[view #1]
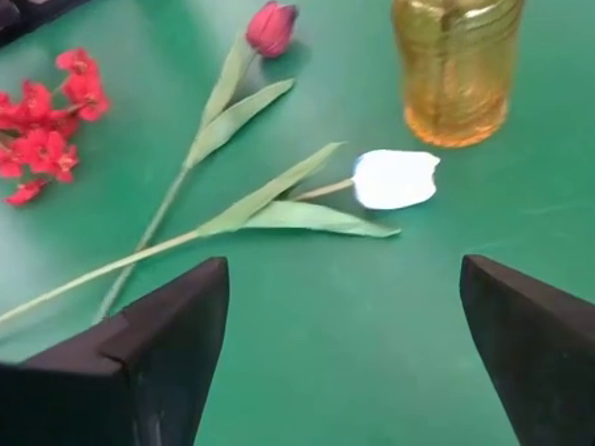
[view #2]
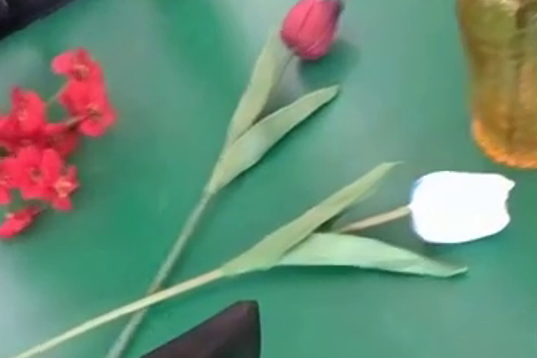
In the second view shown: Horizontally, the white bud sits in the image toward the right.
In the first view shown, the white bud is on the right.
